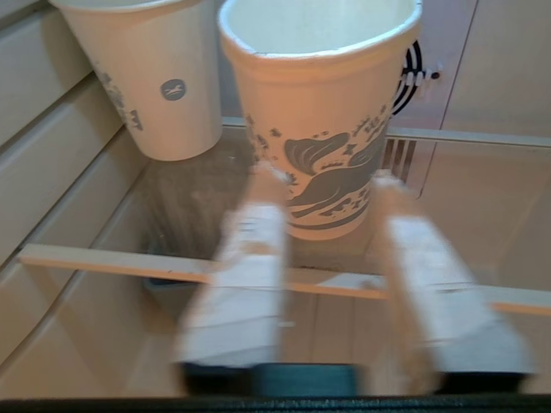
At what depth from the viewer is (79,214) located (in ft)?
0.927

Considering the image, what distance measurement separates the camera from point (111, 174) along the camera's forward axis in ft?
1.036

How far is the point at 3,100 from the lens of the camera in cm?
21.4

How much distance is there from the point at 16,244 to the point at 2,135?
64 millimetres

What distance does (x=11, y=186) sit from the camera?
0.223 m

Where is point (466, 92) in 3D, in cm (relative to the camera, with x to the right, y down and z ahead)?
(15.2, -9.0, 28.7)

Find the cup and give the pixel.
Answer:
(325, 132)

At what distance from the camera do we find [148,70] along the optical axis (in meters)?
0.233

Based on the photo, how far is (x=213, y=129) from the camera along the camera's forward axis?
0.957 ft

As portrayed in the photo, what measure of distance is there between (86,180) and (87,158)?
0.017 metres

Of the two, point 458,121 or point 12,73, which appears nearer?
point 12,73

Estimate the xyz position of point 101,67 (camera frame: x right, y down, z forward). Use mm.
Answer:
(-109, -87, 241)

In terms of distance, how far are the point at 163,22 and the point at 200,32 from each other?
0.081 ft

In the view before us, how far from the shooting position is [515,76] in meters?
0.269

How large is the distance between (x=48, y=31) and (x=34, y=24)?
0.034 ft

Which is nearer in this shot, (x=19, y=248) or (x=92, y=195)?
(x=19, y=248)

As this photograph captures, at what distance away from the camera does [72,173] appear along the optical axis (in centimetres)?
27.2
